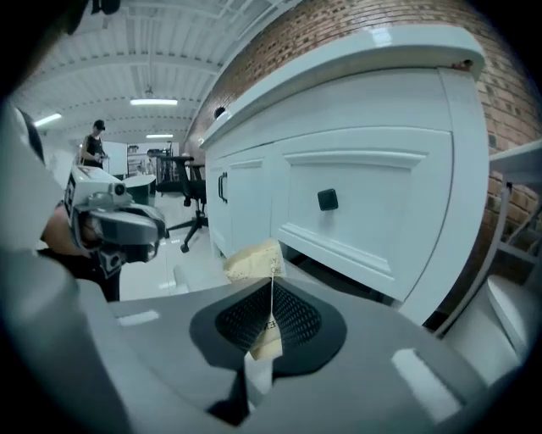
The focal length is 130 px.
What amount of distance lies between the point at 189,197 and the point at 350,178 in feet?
4.233

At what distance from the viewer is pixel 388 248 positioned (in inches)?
4.95

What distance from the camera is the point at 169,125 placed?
118.76 inches

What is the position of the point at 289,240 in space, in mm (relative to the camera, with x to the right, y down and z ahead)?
(37, 51, 264)

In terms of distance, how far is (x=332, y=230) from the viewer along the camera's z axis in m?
0.188

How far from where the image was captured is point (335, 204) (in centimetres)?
16.3

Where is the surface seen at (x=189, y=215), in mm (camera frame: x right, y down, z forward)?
(-1164, -2, 1629)

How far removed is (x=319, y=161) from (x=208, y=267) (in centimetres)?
89.3

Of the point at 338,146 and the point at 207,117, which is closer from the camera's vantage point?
the point at 338,146

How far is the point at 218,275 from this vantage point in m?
0.723

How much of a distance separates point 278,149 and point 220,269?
2.648ft

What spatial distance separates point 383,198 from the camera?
12.5 cm

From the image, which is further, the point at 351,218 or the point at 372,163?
the point at 351,218

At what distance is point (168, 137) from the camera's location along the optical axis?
128.04 inches

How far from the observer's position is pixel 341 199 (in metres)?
0.169

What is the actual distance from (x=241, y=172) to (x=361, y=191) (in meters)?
0.334

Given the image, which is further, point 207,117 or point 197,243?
point 207,117

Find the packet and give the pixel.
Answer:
(253, 260)
